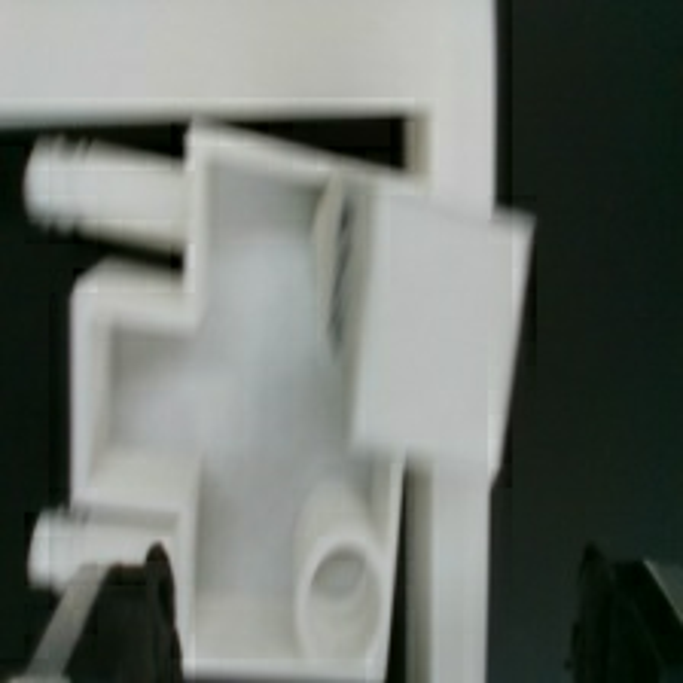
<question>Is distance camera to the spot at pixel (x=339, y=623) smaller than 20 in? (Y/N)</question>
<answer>Y</answer>
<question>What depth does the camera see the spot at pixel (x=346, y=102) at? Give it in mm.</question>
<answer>143 mm</answer>
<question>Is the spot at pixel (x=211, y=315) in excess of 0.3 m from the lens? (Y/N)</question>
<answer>N</answer>
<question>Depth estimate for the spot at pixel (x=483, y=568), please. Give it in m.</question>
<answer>0.17 m</answer>
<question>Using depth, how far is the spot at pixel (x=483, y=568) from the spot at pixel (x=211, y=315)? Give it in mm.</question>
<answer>109 mm</answer>
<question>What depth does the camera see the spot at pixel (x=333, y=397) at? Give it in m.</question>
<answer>0.18 m</answer>
